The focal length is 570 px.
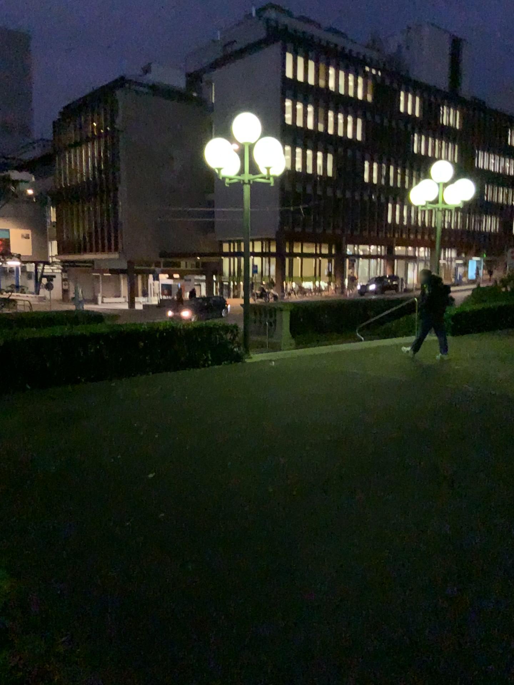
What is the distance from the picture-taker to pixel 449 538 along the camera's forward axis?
3.40 meters

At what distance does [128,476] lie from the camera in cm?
439

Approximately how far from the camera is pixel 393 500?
396 cm

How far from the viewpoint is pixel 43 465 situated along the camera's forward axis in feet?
15.1

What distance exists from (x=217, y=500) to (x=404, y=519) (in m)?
1.26

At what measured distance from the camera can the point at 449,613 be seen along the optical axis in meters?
2.66

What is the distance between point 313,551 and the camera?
323 centimetres

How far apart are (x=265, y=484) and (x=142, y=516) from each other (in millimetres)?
979

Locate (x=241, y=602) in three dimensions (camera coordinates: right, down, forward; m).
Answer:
(-0.07, 1.29, 2.75)

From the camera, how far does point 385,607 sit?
270 cm

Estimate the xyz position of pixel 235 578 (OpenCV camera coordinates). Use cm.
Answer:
(-11, 127, 296)

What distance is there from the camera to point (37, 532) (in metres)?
3.48

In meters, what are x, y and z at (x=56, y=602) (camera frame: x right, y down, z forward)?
(-0.96, 1.29, 2.74)

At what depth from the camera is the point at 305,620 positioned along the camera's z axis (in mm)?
2598
